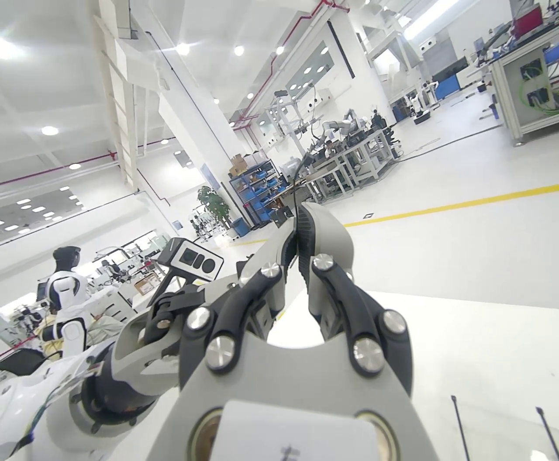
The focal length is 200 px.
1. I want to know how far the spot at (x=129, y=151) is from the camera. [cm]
545.4 cm
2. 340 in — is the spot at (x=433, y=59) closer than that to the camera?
yes
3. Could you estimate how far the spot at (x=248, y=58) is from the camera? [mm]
5249 mm
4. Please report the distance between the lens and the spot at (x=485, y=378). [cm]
26.0 cm
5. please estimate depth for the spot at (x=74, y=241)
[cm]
505.8 cm
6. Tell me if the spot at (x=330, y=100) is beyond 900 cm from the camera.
no
